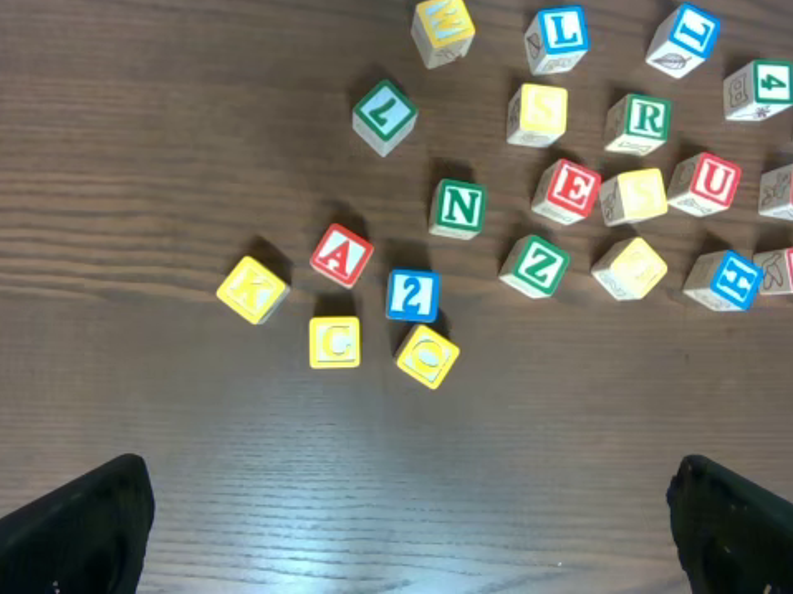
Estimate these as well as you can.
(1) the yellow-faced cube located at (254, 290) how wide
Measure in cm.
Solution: Around 3.3 centimetres
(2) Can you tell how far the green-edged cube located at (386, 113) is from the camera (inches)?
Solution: Around 13.1 inches
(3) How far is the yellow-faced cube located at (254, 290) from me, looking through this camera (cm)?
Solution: Around 31.8 centimetres
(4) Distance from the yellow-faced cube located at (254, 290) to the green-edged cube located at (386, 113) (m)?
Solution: Around 0.135 metres
